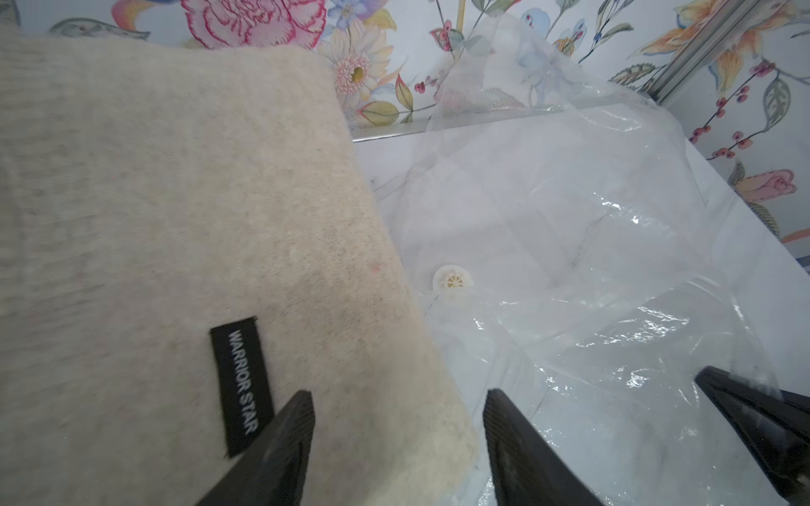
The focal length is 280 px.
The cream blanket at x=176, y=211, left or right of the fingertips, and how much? left: 0.122 meters
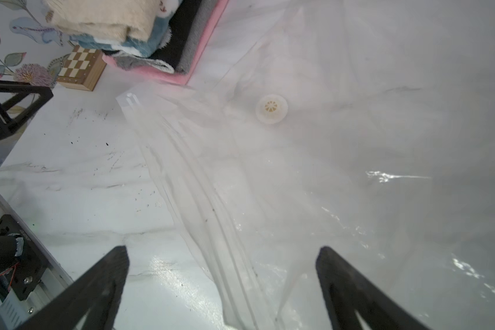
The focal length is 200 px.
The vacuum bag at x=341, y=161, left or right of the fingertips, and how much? right: 0.172 meters
